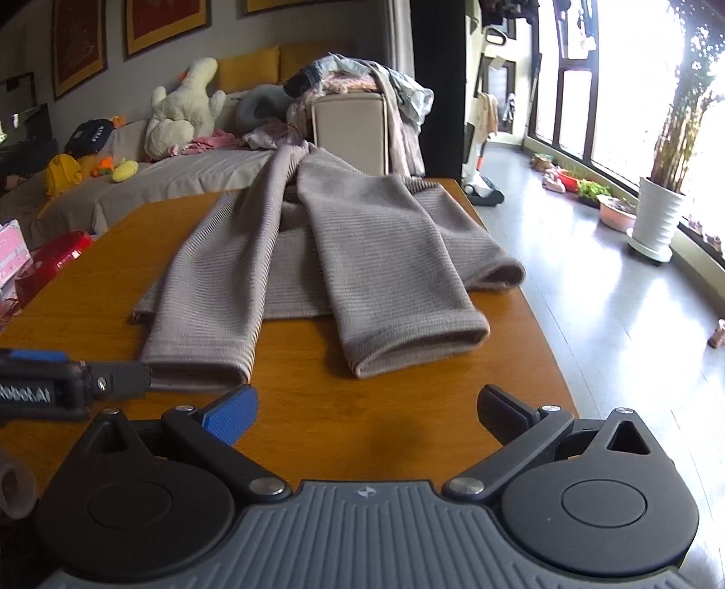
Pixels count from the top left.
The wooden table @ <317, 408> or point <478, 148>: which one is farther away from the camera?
Point <478, 148>
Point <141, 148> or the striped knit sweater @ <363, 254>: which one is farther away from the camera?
Point <141, 148>
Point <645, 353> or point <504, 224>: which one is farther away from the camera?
Point <504, 224>
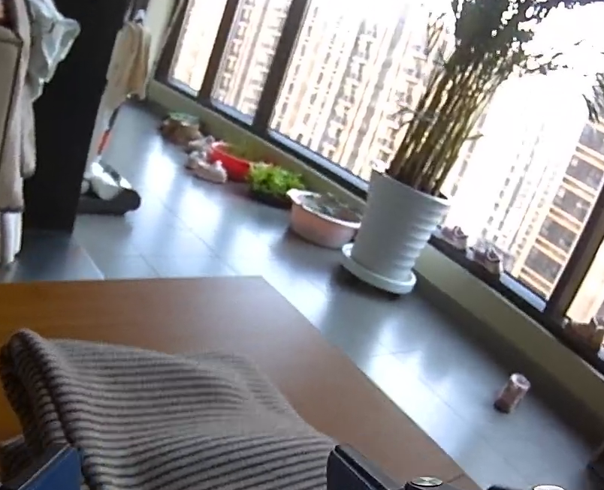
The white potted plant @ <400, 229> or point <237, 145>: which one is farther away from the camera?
Point <237, 145>
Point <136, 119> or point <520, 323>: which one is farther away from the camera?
Point <136, 119>
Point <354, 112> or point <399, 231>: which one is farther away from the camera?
Point <354, 112>
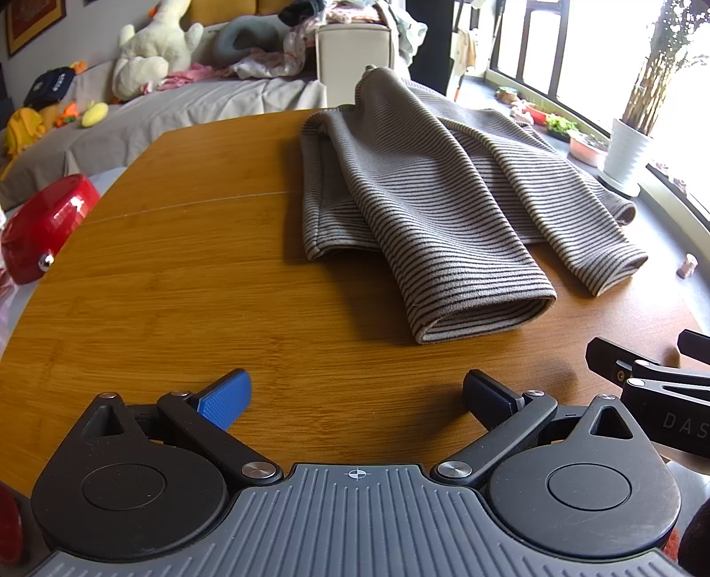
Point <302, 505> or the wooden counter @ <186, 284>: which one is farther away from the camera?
The wooden counter @ <186, 284>
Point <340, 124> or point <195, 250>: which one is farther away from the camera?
Point <340, 124>
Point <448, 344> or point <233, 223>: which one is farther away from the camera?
Point <233, 223>
